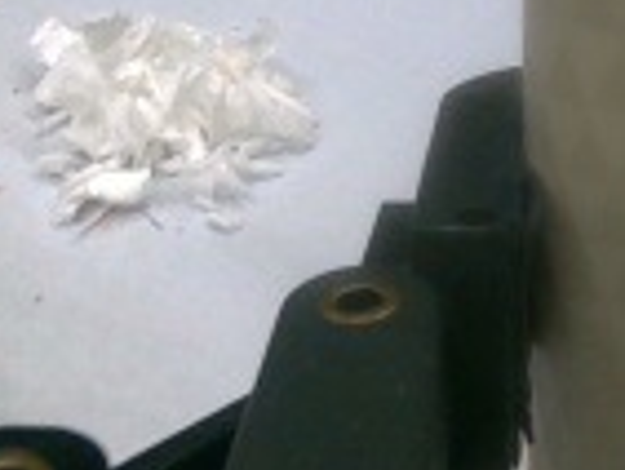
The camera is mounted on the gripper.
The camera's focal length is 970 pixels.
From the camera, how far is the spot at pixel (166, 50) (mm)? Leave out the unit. 415
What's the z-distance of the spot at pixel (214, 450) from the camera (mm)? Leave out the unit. 76
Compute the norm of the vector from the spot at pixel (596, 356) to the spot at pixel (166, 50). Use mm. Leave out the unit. 347
